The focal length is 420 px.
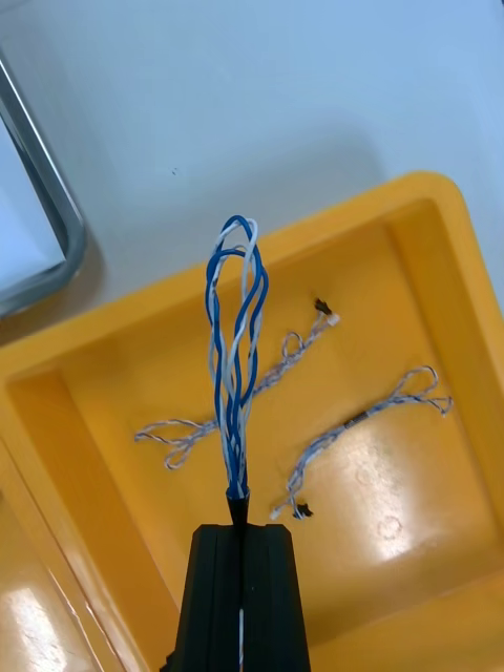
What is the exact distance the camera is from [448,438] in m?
0.33

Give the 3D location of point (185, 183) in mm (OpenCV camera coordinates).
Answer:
(-42, -110, 298)

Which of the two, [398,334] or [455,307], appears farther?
[398,334]

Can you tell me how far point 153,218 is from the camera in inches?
11.83

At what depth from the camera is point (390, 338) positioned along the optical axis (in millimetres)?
314

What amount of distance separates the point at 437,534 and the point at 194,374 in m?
0.24

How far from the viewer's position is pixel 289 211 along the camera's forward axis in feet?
1.00

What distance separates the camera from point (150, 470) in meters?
0.32

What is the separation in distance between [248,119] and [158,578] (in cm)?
35.5

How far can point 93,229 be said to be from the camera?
29.9cm

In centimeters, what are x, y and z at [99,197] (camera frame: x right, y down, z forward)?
(-10.3, -9.9, 29.7)

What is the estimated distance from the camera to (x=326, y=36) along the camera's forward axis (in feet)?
0.95

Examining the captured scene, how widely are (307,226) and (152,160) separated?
0.13 meters

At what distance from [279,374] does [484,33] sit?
0.29 m

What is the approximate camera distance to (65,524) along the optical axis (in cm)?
25.6

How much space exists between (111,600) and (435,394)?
27.0 cm

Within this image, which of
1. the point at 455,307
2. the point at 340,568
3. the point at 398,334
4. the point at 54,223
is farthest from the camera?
the point at 340,568

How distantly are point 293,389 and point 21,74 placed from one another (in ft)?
0.97

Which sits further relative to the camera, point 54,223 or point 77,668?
point 77,668

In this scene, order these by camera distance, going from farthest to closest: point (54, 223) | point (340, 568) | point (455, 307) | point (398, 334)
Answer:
point (340, 568) → point (398, 334) → point (54, 223) → point (455, 307)

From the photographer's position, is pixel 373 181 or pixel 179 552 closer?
pixel 373 181

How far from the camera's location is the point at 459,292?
25.5 centimetres

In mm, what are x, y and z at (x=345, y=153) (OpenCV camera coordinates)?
(75, -133, 301)
